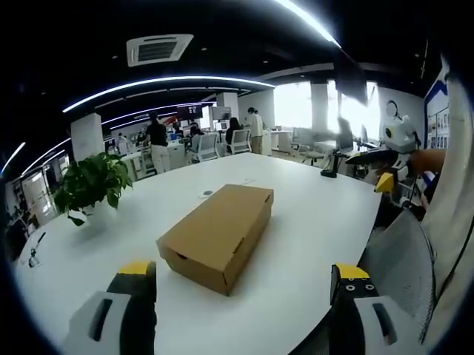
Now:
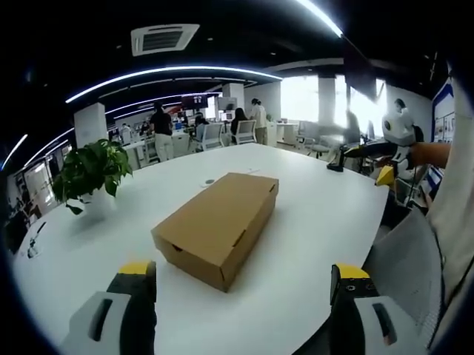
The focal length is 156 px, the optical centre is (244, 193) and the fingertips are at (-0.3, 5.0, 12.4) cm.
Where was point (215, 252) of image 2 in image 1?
[218, 259]
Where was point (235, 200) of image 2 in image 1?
[233, 210]
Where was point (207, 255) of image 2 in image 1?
[210, 262]
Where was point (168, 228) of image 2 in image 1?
[172, 239]
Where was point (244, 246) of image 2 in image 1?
[243, 252]
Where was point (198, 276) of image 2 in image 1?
[201, 282]
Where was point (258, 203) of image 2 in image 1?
[254, 212]
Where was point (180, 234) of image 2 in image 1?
[184, 243]
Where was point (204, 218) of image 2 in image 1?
[205, 228]
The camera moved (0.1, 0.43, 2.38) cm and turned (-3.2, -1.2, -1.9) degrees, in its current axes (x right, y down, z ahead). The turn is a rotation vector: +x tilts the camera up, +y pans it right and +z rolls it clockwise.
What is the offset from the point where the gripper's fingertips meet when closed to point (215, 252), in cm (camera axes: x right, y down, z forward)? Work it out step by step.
Match in image 1: (218, 259)
Lens distortion: small
Without the rotation = (218, 259) rotated by (3.2, 1.2, 1.9) degrees = (220, 248)
Shift in x = 220 - 215 = 5 px, too small to triangulate
Depth by eye: about 20.7 cm
Right of the camera: about -4.0 cm
Down from the camera: about 8.4 cm
From the fingertips = (right, down, depth) - fingertips = (-4.0, 8.4, 20.7) - (-0.3, 5.0, 12.4) = (-3.7, 3.4, 8.3) cm
Between the fingers? no
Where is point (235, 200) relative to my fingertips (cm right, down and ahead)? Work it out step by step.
Match in image 1: (233, 210)
Lens distortion: small
Without the rotation = (233, 210) rotated by (3.2, 1.2, 1.9) degrees = (236, 201)
Shift in x = 236 - 235 = 1 px, too small to triangulate
Depth by eye: about 33.1 cm
Right of the camera = (x - centre x) * depth / focal length = (235 - 244) * 33.1 / 156 = -1.9 cm
Down from the camera = (y - centre y) * depth / focal length = (200 - 193) * 33.1 / 156 = 1.5 cm
From the fingertips = (right, down, depth) - fingertips = (-1.9, 1.5, 33.1) - (-0.3, 5.0, 12.4) = (-1.6, -3.5, 20.7) cm
Between the fingers? no
